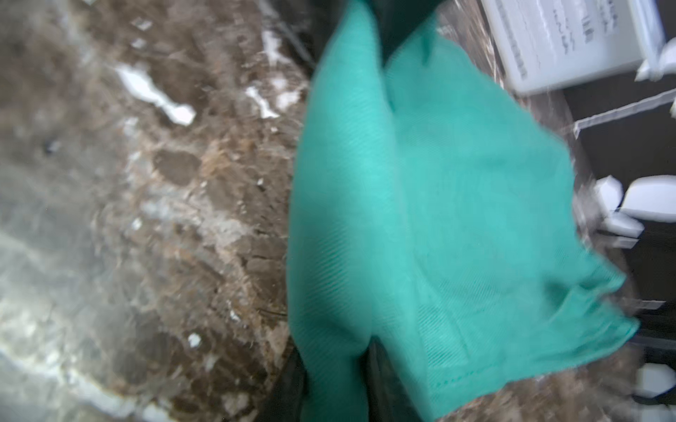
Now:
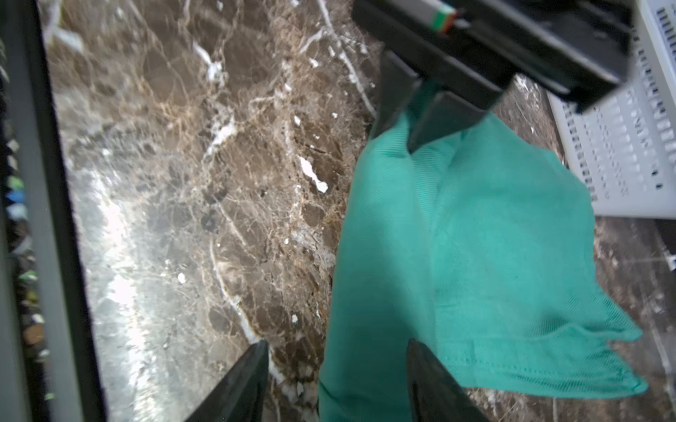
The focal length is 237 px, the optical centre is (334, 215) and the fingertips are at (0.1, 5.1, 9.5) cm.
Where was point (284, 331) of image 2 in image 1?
[181, 366]
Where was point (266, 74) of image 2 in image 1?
out of view
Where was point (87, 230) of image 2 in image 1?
out of view
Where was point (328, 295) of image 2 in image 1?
[244, 283]
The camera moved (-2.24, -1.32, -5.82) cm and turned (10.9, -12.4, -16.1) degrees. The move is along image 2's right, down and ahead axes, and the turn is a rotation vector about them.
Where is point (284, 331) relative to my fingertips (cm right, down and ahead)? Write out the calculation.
Match in image 1: (181, 366)
Lens distortion: small
Without the rotation = (181, 366) rotated by (-10.9, 12.4, 16.1) degrees = (192, 368)
Disparity in x = 192 - 284 = -92 px
Pixels from centre = 192 - 334 = -142 px
Depth = (focal length * move right - pixels from centre * move ahead) / disparity = (237 * (-2.24) - (-142) * (-5.82)) / (-92) = (-530.88 - 826.44) / (-92) = -1357.32 / (-92) = 14.8 cm
Right of the camera ≈ -3.1 cm
Down from the camera ≈ 6.7 cm
Offset = (right, down, depth) - fingertips = (-3.1, 6.7, 14.8) - (0.1, 5.1, 9.5) = (-3.2, 1.6, 5.3) cm
Would closing now pinch that exact spot? no
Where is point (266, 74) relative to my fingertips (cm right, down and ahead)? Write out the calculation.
Match in image 1: out of view, so can't triangulate
Depth by eye ≈ 18.0 cm
Right of the camera ≈ -5.1 cm
Down from the camera ≈ -10.1 cm
Offset = (right, down, depth) - fingertips = (-5.1, -10.1, 18.0) - (0.1, 5.1, 9.5) = (-5.2, -15.2, 8.5) cm
Would closing now pinch that exact spot? no
